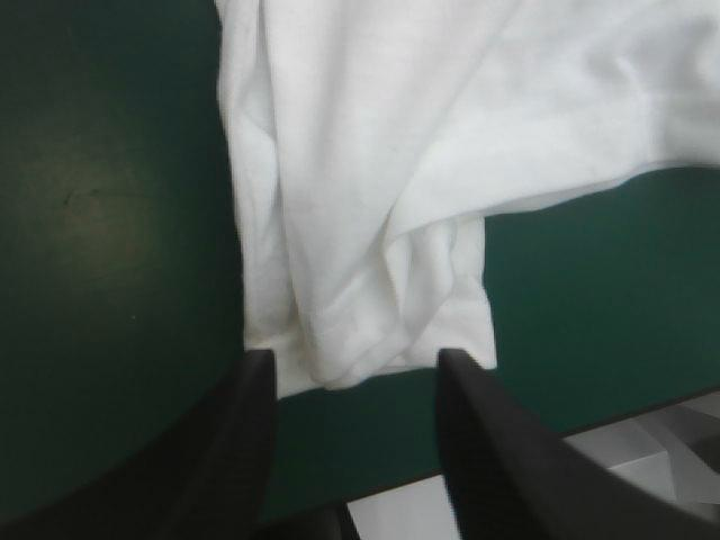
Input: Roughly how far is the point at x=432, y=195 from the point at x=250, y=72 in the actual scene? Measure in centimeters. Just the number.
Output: 6.3
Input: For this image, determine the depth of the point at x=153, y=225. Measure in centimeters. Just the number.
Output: 16.8
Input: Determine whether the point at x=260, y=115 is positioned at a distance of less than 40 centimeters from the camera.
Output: Yep.
